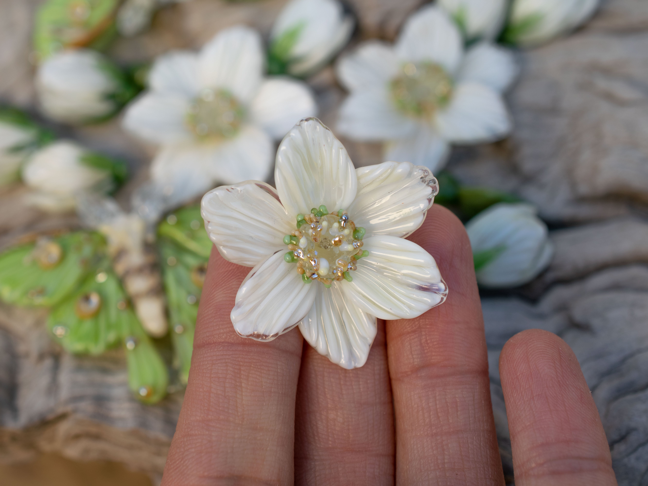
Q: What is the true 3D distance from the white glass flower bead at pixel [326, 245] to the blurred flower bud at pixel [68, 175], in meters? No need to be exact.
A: Approximately 0.08 meters.
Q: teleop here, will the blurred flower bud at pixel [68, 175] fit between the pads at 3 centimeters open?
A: Yes.
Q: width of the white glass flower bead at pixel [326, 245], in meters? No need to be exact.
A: Approximately 0.04 meters.
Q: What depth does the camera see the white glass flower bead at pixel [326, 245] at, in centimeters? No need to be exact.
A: Approximately 12 centimeters.
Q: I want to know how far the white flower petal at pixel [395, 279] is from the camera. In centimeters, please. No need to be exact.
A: Approximately 12 centimeters.
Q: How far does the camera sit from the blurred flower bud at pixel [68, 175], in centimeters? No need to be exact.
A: Approximately 17 centimeters.
